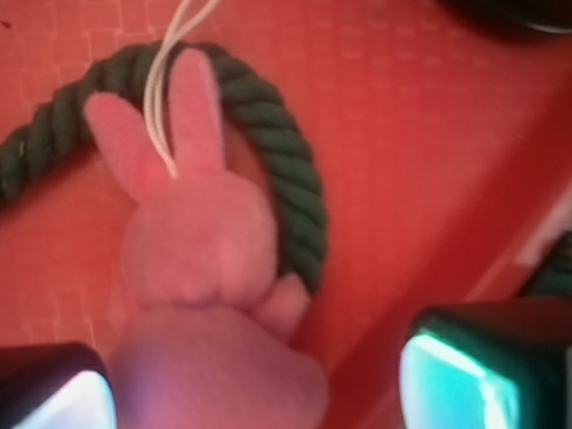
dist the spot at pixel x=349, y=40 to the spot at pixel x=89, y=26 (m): 0.07
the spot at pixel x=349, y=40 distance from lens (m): 0.11
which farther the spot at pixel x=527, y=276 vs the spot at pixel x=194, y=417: spot at pixel x=527, y=276
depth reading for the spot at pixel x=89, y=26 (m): 0.09
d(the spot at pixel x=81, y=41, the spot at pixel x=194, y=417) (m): 0.09
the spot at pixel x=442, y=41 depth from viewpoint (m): 0.11
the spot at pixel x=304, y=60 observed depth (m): 0.11
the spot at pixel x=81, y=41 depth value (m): 0.09
